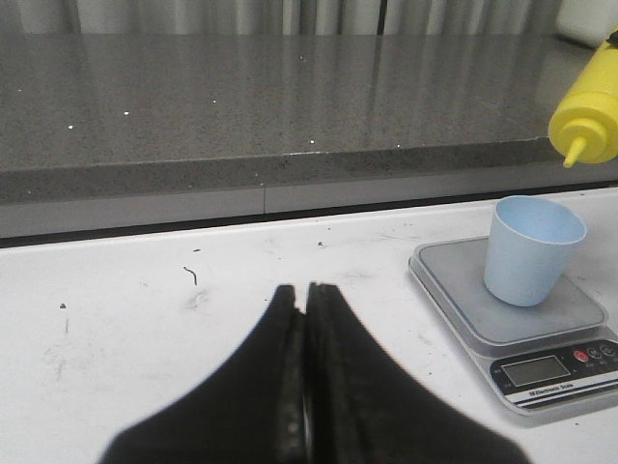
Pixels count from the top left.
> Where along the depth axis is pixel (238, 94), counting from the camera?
Approximately 739 millimeters
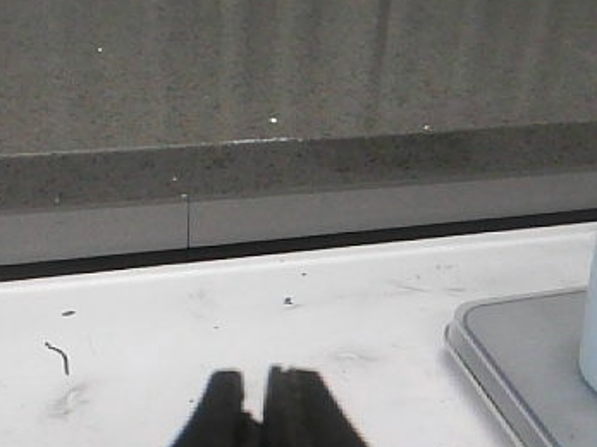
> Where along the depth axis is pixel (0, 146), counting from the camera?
Approximately 540 millimeters
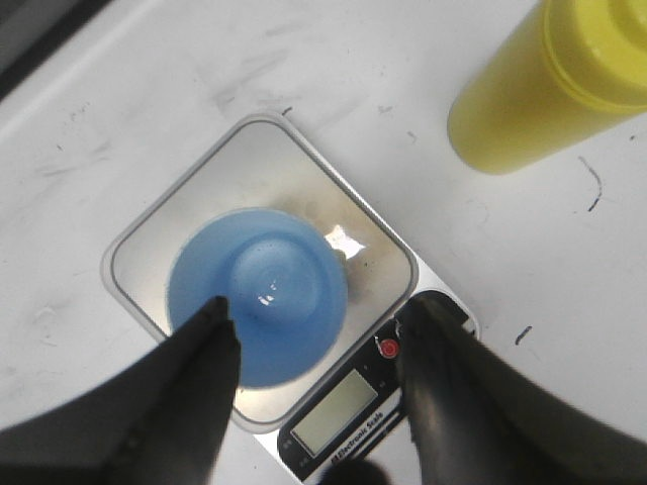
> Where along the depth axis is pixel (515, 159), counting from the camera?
Approximately 275 millimeters
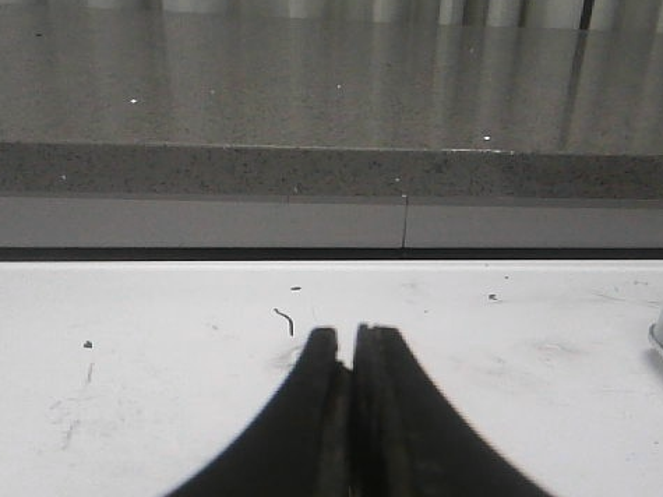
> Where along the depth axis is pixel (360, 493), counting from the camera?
Approximately 97 millimeters
